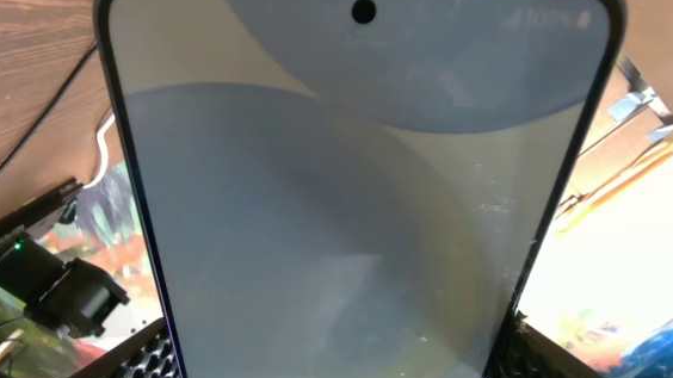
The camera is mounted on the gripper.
**In this image, is the phone at [344, 223] over 4 cm away from the camera? Write 1 for yes and 0 for no.**
1

**How far does the camera sit from the surface at [494, 353]?**
8.8 cm

**So which is further, the surface at [82, 267] or the surface at [474, 277]?**
The surface at [82, 267]

